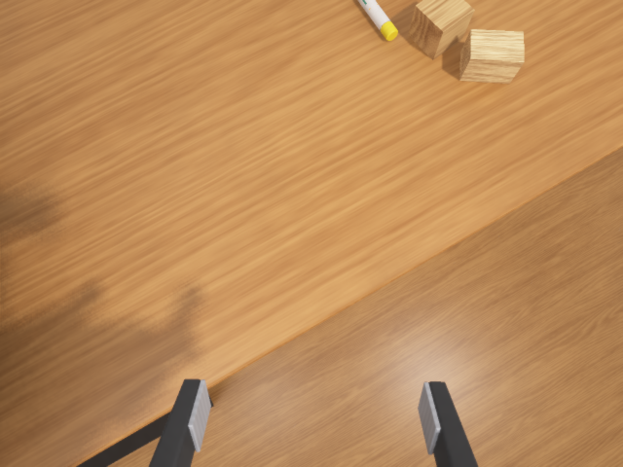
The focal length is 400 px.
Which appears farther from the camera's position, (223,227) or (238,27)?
(238,27)

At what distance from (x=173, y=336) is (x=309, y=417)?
872 mm

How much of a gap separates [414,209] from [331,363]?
2.841ft

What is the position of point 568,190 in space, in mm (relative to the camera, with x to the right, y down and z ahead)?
(778, -131, 1220)

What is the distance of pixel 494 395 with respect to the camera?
3.563ft

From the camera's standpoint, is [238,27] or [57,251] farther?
[238,27]

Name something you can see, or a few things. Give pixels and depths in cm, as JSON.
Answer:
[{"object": "cube", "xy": [439, 24], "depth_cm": 35.8}, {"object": "block", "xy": [492, 55], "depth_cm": 35.3}]

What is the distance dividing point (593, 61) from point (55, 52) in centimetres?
53.5

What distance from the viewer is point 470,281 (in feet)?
3.825

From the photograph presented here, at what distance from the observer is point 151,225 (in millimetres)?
363

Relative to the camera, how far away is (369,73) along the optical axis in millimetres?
391

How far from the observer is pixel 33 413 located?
327 mm

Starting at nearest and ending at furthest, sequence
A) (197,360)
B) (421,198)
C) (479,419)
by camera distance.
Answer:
1. (197,360)
2. (421,198)
3. (479,419)

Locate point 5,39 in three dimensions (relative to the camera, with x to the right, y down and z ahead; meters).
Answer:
(-0.323, -0.205, 0.425)

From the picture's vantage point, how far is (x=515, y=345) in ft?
3.659

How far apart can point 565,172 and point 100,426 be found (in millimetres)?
446

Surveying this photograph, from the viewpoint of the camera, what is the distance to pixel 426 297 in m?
1.161

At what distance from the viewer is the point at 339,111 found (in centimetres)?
38.3
